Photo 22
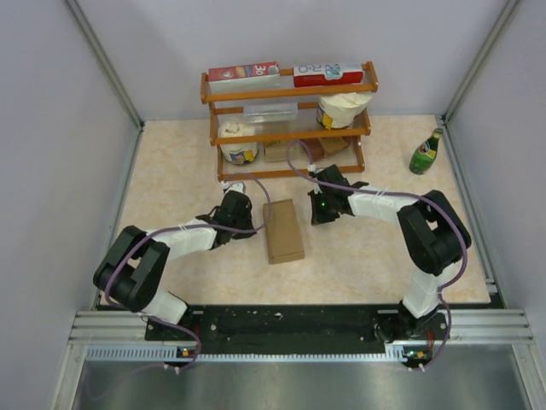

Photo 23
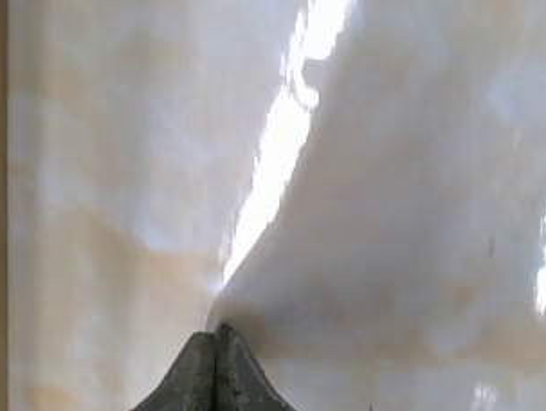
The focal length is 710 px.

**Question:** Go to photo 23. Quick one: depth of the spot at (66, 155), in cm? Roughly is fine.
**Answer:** 14 cm

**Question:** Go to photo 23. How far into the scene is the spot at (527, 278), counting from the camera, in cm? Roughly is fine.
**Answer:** 13 cm

